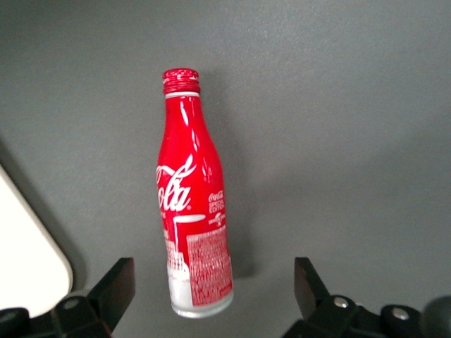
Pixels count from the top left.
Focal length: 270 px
Prompt: How long is the bottle in actual size?
Response: 18.4 centimeters, roughly.

Prompt: Measure the width of the bottle from the image.
Response: roughly 5.0 centimeters

Prompt: Measure how far the cream tray at x=29, y=260 and the bottle at x=191, y=203 are from each other.
Response: 18.4 centimeters

Prompt: distance from camera to the bottle?
Response: Close to 19.3 centimeters.

